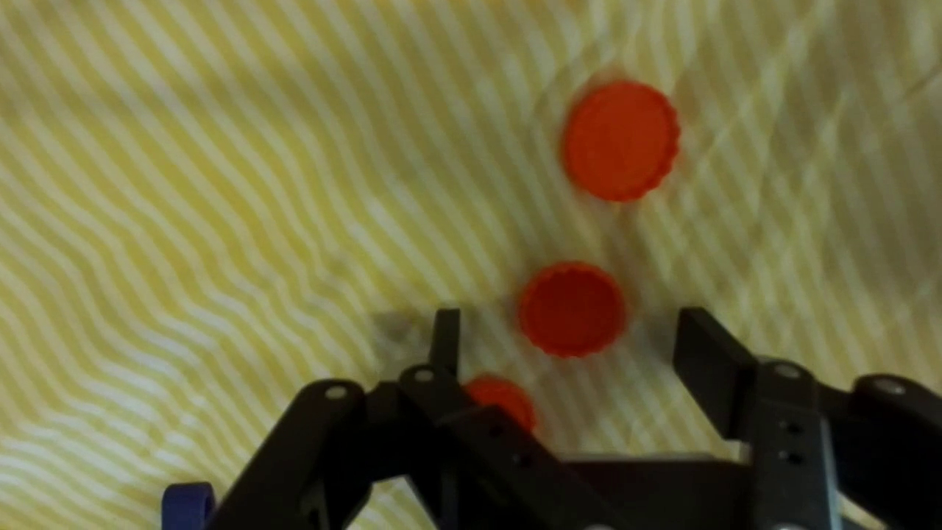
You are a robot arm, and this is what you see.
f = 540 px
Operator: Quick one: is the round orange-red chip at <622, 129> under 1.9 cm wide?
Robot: no
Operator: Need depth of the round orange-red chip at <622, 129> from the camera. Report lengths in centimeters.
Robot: 13.9 cm
